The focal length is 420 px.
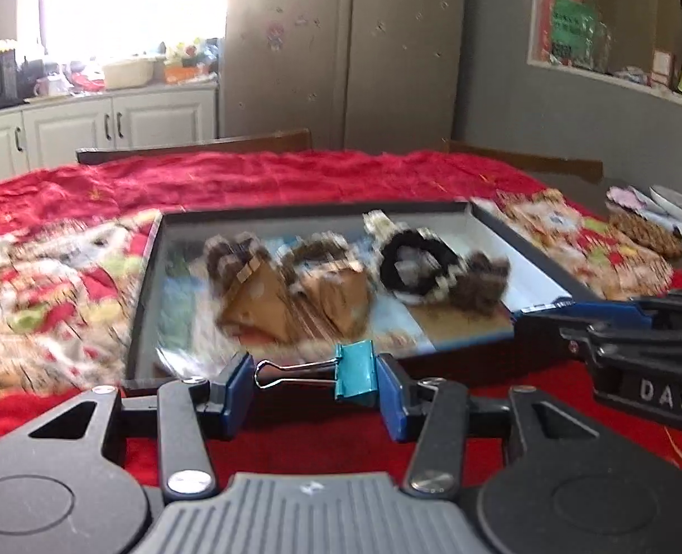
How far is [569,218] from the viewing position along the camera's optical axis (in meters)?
0.518

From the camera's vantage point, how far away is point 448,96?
1.507m

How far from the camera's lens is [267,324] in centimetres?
25.7

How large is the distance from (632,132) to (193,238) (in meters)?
1.115

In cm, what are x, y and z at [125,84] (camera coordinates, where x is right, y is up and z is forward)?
(-93.2, 84.1, 150.0)

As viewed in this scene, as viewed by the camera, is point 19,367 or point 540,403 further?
point 19,367

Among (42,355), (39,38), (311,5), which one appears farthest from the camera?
(39,38)

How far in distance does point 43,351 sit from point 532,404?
0.282m

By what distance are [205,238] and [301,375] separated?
0.695ft

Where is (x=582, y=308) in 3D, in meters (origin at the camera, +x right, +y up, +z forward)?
(0.112, -0.015, 0.168)

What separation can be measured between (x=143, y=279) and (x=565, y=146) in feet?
4.172

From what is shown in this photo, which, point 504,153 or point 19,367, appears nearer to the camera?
point 19,367

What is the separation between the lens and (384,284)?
31.4 cm

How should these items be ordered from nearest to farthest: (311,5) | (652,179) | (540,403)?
(540,403), (652,179), (311,5)

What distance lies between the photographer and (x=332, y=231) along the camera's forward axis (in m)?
0.392

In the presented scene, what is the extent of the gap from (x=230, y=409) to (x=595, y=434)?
88mm

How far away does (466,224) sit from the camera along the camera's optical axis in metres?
0.431

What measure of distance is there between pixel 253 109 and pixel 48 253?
3.731ft

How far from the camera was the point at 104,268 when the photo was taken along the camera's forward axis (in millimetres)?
322

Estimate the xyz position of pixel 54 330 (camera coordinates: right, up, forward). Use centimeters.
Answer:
(-20.2, -4.0, 24.3)

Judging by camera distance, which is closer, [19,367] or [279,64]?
[19,367]

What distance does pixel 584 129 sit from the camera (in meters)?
1.034

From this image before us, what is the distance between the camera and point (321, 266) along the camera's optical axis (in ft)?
1.133
